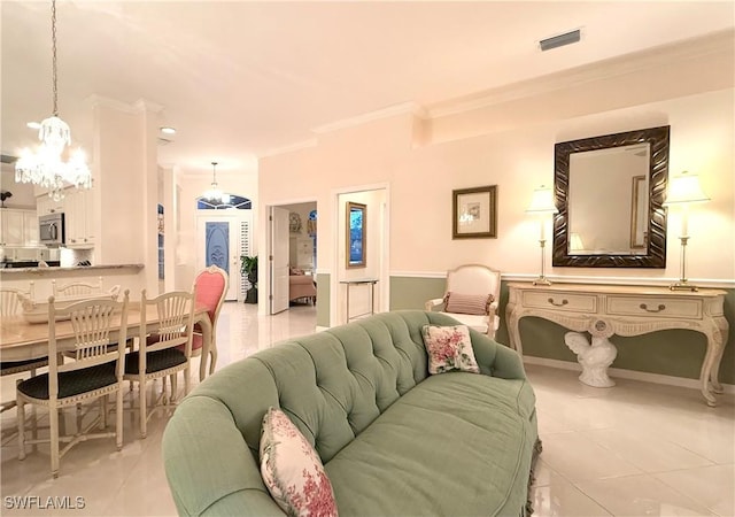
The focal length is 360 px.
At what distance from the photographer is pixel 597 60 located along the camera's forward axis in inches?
133

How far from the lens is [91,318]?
2.05 metres

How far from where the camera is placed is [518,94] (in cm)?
405

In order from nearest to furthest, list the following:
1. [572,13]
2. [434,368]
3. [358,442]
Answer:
[358,442], [434,368], [572,13]

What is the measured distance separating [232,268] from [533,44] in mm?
7342

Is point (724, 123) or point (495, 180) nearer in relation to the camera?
point (724, 123)

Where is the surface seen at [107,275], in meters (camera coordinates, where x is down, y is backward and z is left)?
(0.19, -4.07, 2.97)

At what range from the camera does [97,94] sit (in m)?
4.03

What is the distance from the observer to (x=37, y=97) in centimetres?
411

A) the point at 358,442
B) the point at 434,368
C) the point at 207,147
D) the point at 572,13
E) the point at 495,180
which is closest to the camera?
the point at 358,442

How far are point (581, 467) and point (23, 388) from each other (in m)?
3.20

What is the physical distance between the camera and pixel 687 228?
3.02 m

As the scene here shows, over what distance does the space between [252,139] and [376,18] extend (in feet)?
11.5

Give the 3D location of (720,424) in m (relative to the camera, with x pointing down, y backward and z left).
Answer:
(1.16, -2.50, -2.47)

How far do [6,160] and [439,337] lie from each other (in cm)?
836

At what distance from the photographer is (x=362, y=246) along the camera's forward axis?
6.40m

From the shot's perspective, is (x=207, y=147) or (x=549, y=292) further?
(x=207, y=147)

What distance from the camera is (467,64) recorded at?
11.5 ft

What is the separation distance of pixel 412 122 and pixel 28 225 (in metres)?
7.84

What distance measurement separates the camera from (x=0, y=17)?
2703 millimetres

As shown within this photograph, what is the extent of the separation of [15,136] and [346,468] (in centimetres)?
714

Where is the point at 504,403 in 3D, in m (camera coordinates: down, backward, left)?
(0.71, -1.74, -0.67)

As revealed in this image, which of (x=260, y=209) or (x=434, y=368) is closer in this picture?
(x=434, y=368)
